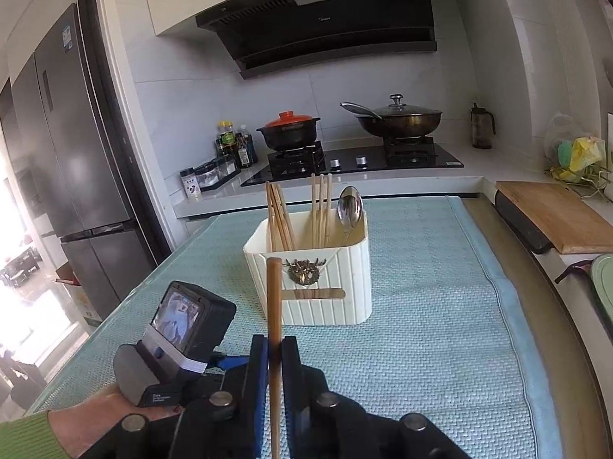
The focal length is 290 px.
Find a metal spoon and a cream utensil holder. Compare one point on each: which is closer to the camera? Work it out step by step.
Metal spoon: at (350, 207), depth ≈ 39.2 cm
Cream utensil holder: at (340, 298), depth ≈ 35.5 cm
Depths: 35.5 < 39.2
Answer: cream utensil holder
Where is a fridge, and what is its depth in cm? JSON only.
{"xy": [64, 153], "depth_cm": 95.9}
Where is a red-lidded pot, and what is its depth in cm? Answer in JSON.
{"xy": [291, 132], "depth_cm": 94.0}
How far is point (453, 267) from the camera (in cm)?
41.7
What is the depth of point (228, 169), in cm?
115.8
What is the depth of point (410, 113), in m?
0.725
